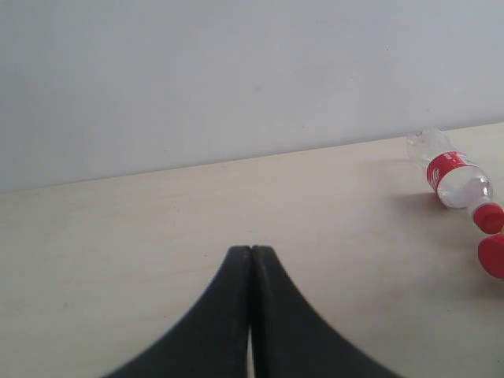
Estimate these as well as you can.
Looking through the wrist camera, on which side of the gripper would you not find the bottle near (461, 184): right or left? left
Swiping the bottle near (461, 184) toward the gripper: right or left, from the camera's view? left
